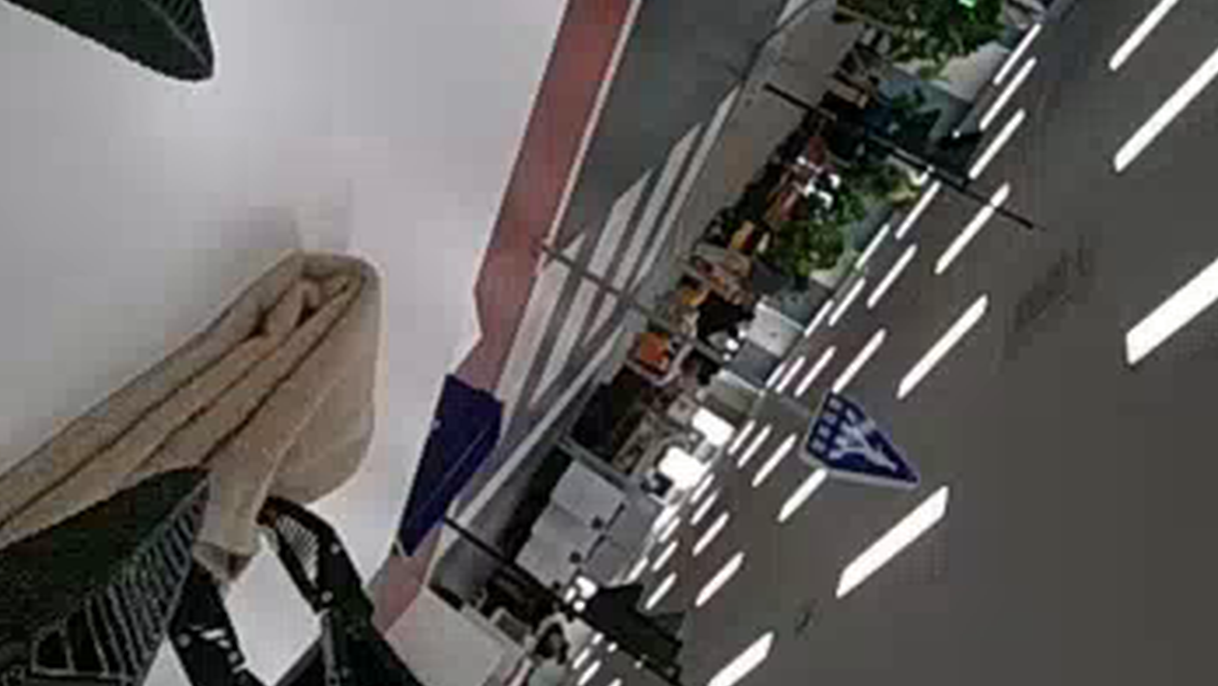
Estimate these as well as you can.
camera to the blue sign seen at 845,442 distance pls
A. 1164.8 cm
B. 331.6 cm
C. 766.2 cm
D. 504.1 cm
B
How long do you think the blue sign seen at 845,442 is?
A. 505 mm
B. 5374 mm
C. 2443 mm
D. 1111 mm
A
